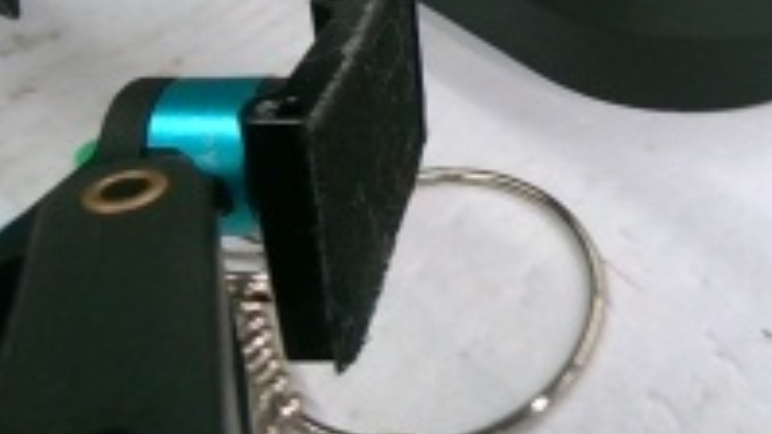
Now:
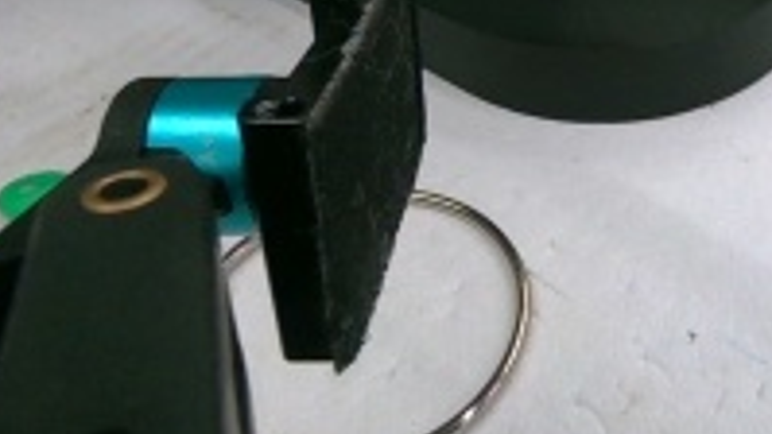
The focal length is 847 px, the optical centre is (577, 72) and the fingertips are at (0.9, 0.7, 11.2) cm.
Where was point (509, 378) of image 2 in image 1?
[582, 366]
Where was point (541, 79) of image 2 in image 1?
[614, 64]
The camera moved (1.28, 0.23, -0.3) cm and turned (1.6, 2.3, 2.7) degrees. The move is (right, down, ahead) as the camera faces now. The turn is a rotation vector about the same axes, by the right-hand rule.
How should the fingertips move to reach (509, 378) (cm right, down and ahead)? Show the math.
In image 1: (582, 366)
Lens distortion: small
Corrected for the turn = (582, 366) rotated by (-1.6, -2.3, -2.7) degrees = (562, 393)
Shift in x = 562 - 509 = 53 px
Pixels from centre = 562 - 577 = -15 px
Depth = (focal length * move right - pixels from centre * move ahead) / shift = (847 * 1.28 - (-15) * (-0.3)) / 53 = (1084.16 - 4.5) / 53 = 1079.66 / 53 = 20.4 cm
Right of the camera = (x - centre x) * depth / focal length = (509 - 577) * 20.4 / 847 = -1.6 cm
Down from the camera = (y - centre y) * depth / focal length = (378 - 72) * 20.4 / 847 = 7.4 cm
From the fingertips = (right, down, depth) - fingertips = (-1.6, 7.4, 20.4) - (0.9, 0.7, 11.2) = (-2.5, 6.7, 9.2) cm
Is that point where the fingertips would close? no
